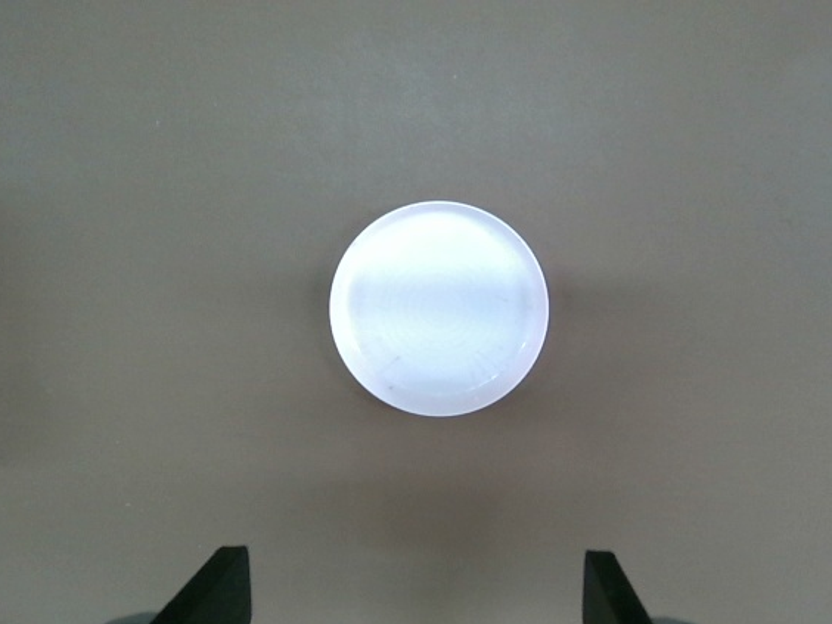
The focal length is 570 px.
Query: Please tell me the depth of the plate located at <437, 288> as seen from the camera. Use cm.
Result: The camera is 48.8 cm from the plate located at <437, 288>.
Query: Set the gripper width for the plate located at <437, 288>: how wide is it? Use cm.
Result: Roughly 18.5 cm.
